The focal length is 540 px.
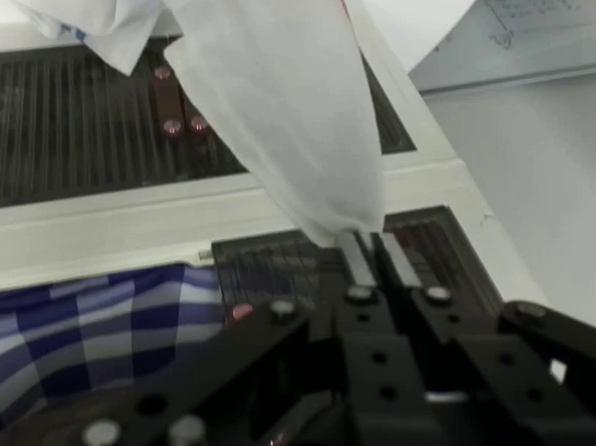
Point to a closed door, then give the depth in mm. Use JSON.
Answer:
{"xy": [265, 268], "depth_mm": 405}

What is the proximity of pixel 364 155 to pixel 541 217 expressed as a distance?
2.605 feet

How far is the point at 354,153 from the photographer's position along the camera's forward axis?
16.3 centimetres

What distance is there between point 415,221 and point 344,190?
0.931 ft

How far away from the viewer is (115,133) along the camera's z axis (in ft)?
1.534

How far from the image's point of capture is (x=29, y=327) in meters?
0.395

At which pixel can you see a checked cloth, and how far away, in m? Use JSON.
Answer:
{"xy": [88, 334], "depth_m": 0.419}

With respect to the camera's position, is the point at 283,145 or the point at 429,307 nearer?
the point at 429,307

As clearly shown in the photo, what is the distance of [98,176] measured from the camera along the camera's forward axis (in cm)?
43.6

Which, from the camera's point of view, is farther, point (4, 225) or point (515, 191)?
point (515, 191)

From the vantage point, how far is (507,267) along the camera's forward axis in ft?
1.372

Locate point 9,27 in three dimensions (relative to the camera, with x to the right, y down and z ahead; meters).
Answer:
(-0.304, -0.207, 0.548)

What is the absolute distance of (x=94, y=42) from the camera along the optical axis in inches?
19.76

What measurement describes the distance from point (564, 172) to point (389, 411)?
963mm

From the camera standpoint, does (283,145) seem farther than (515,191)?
No

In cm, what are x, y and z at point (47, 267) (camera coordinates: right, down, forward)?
(-18.2, 3.2, 38.3)

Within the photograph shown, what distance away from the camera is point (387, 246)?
6.43 inches

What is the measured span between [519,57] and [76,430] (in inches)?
47.50

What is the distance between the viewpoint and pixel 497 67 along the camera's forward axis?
1.103 metres
